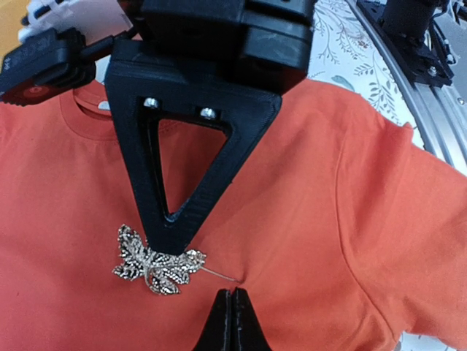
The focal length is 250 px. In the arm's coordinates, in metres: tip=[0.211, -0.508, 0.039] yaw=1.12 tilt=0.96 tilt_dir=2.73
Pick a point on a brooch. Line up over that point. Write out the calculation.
Brooch: at (146, 262)
Spot straight below the gripper: (235, 299)
Offset right in the image ≈ -0.039 m
Offset up in the image ≈ 0.013 m
Image right, in the arm's axes = (cos(yaw), sin(yaw)) = (cos(1.12), sin(1.12)) = (0.436, 0.900)
Image up, in the arm's axes = (-sin(yaw), cos(yaw)) = (-0.900, 0.436)
Move = offset right × image right + offset up × image up = -0.039 × (0.436, 0.900) + 0.013 × (-0.900, 0.436) = (-0.029, -0.029) m
Goal = tip + move = (0.211, -0.508) + (-0.029, -0.029) = (0.182, -0.537) m
Distance to move = √((-0.029)² + (-0.029)²) = 0.041 m
Lined up before moving (within 0.02 m)? 0.041 ≥ 0.02, so no
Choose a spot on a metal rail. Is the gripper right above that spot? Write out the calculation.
Metal rail: at (438, 109)
Spot straight below the gripper: (235, 299)
Offset right in the image ≈ 0.208 m
Offset up in the image ≈ 0.145 m
Image right, in the arm's axes = (cos(yaw), sin(yaw)) = (cos(1.12), sin(1.12)) = (0.436, 0.900)
Image up, in the arm's axes = (-sin(yaw), cos(yaw)) = (-0.900, 0.436)
Move = offset right × image right + offset up × image up = 0.208 × (0.436, 0.900) + 0.145 × (-0.900, 0.436) = (-0.040, 0.250) m
Goal = tip + move = (0.211, -0.508) + (-0.040, 0.250) = (0.171, -0.258) m
Distance to move = √((-0.040)² + 0.250²) = 0.253 m
Lined up (within 0.02 m)? 0.253 ≥ 0.02, so no
